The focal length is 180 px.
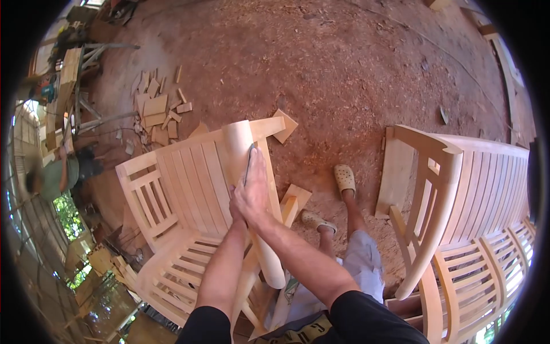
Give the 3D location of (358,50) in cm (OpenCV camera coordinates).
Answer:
(50.2, -75.2, 71.6)

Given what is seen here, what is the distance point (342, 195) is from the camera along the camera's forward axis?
1018 mm

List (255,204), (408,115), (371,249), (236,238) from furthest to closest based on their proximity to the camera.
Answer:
1. (408,115)
2. (371,249)
3. (236,238)
4. (255,204)

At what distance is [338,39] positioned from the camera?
719 millimetres

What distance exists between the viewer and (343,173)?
99.0cm

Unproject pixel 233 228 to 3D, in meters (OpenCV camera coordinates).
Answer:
(-0.108, 0.134, 0.489)

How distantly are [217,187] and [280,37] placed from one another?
95.0 centimetres

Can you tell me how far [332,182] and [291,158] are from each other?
11.87 inches

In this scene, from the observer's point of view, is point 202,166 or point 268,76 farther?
point 268,76

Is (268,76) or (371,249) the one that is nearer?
(371,249)

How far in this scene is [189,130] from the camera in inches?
49.93

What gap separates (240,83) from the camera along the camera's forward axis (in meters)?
1.002

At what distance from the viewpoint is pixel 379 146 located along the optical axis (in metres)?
0.892

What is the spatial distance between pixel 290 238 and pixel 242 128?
0.913ft

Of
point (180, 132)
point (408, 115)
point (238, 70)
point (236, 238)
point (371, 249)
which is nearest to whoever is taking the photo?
point (236, 238)

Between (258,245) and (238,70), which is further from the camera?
(238,70)

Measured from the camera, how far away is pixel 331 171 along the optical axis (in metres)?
1.047

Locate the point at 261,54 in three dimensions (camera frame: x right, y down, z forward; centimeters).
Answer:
(-6.1, -77.8, 88.0)

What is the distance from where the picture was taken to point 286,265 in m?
0.358

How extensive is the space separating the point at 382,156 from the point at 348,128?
0.878 feet

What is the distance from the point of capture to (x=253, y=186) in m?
0.384

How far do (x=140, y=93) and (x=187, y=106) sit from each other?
641mm

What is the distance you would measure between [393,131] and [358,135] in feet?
0.755
